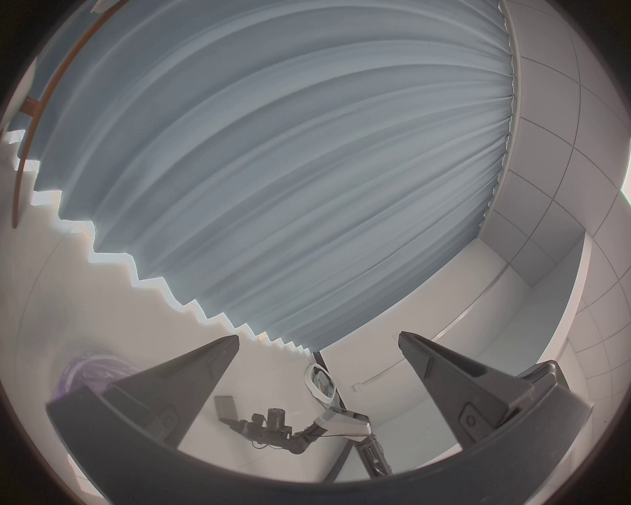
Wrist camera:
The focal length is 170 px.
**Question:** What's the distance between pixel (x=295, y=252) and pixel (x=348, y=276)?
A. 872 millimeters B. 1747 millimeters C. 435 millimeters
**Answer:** C. 435 millimeters

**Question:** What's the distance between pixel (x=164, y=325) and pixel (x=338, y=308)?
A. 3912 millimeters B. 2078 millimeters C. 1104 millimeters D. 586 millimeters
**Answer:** C. 1104 millimeters

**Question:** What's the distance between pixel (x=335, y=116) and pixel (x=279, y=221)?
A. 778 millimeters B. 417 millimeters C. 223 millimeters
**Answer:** B. 417 millimeters

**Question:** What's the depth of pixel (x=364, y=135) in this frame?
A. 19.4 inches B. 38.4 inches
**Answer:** A. 19.4 inches

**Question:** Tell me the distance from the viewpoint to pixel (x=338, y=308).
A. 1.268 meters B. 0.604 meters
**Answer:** A. 1.268 meters

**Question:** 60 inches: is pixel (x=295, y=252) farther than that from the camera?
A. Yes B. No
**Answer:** B. No

